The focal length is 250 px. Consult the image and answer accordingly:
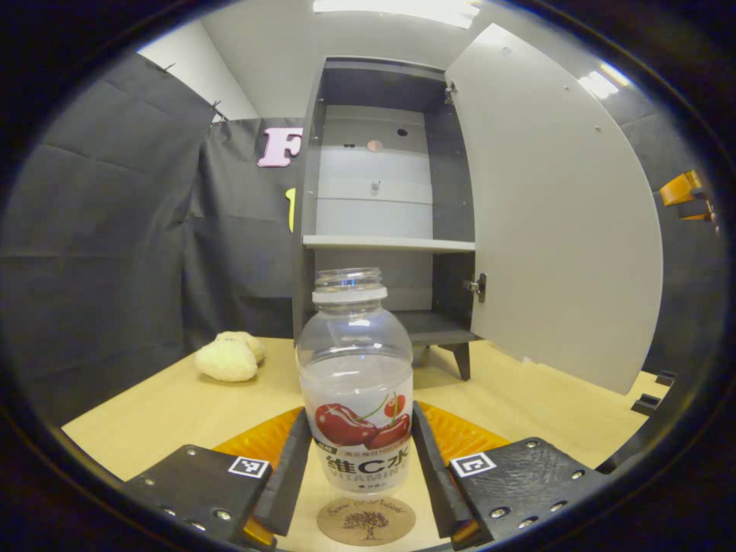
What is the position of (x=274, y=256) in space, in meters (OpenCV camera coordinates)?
(-0.417, -0.100, 1.030)

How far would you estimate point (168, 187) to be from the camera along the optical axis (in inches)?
30.10

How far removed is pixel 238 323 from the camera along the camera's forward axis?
38.25 inches

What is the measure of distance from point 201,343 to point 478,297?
1148 millimetres

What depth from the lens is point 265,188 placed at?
107.7 cm

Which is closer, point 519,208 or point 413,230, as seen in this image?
point 519,208

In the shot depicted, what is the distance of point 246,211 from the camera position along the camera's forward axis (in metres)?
1.022

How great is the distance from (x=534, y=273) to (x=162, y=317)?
1.187 m

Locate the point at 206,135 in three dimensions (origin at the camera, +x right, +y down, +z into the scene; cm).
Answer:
(-89.9, -92.4, 94.9)

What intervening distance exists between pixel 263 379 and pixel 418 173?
2.647 feet

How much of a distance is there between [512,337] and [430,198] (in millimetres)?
563

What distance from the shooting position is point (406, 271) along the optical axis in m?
0.697

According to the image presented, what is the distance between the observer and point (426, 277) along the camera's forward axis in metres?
0.708

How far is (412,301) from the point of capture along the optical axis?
27.76 inches

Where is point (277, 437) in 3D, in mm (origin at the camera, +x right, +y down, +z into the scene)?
(-43, 91, 91)

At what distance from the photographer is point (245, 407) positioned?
0.355 m

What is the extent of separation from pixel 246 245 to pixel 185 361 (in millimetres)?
653

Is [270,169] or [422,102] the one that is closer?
[422,102]

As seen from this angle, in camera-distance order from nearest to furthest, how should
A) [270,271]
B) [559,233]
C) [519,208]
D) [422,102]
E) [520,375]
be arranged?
[559,233] < [519,208] < [520,375] < [422,102] < [270,271]

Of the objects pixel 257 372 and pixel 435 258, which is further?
pixel 435 258

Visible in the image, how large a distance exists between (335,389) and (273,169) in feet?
4.291

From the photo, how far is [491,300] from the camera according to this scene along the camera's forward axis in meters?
0.403

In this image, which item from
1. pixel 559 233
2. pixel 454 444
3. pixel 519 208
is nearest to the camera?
pixel 454 444
